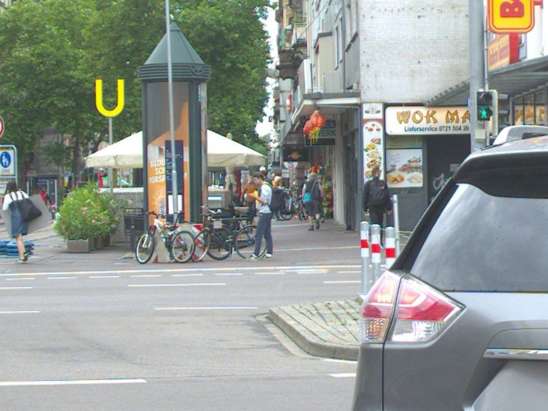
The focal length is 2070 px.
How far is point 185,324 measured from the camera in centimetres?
2426

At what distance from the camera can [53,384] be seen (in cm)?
1636

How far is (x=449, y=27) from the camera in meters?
52.7

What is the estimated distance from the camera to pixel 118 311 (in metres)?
26.4

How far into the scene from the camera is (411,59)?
52.7 m

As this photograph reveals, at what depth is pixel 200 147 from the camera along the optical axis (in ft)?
149

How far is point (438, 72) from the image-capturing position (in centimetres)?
5269

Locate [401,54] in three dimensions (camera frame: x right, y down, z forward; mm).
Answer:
(3253, -3822, 52674)

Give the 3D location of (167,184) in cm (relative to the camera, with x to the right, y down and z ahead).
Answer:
(-246, -49, 4815)

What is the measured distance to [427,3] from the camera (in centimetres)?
5269

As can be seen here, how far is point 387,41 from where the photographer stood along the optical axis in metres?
52.7
